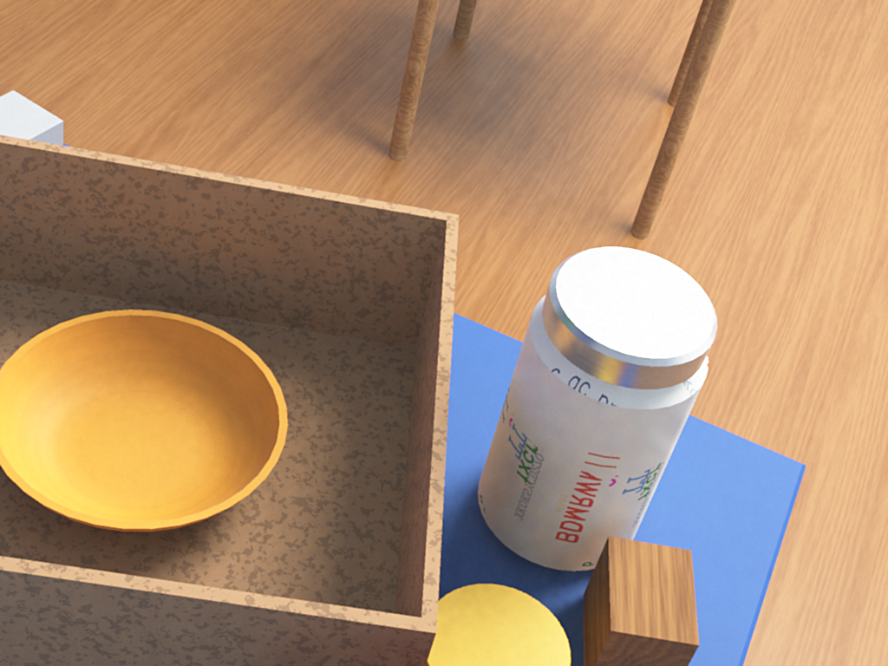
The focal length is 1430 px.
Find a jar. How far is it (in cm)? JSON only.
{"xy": [595, 405], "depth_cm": 47.9}
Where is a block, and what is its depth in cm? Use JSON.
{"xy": [640, 606], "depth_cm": 49.3}
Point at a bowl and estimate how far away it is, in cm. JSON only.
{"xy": [139, 420], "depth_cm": 55.1}
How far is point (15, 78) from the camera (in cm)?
210.3
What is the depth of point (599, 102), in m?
2.352
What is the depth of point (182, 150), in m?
2.055
